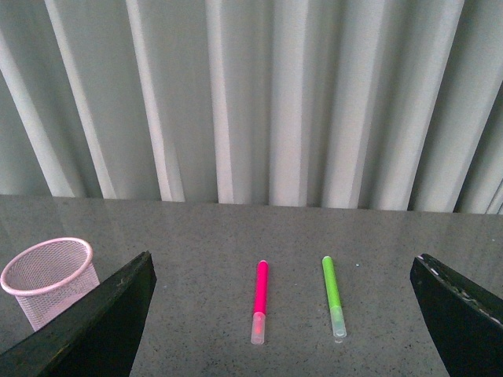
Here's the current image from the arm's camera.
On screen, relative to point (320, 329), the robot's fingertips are higher.
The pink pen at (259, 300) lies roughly 33.7 centimeters from the fingertips.
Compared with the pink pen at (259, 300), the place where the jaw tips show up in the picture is higher.
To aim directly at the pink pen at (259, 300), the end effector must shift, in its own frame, down.
